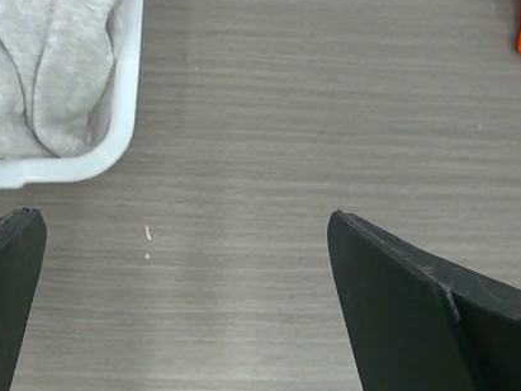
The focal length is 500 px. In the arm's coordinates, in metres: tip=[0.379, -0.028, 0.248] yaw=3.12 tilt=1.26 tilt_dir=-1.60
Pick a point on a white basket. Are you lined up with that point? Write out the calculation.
White basket: pixel (114, 116)
Spot straight below the gripper: (176, 299)
Error right in the image ≈ -0.039 m
Error up in the image ≈ 0.095 m
Image right, in the arm's axes = (cos(yaw), sin(yaw)) = (cos(3.12), sin(3.12)) = (-1.000, 0.022)
Image up, in the arm's axes = (-sin(yaw), cos(yaw)) = (-0.022, -1.000)
Move = error right * image right + error up * image up = -0.039 * (-1.000, 0.022) + 0.095 * (-0.022, -1.000) = (0.037, -0.096) m
Goal = tip + move = (0.379, -0.028) + (0.037, -0.096) = (0.416, -0.124) m
Length of the move = sqrt(0.037^2 + (-0.096)^2) = 0.103 m
Lined up (within 0.02 m)? 0.103 >= 0.02, so no
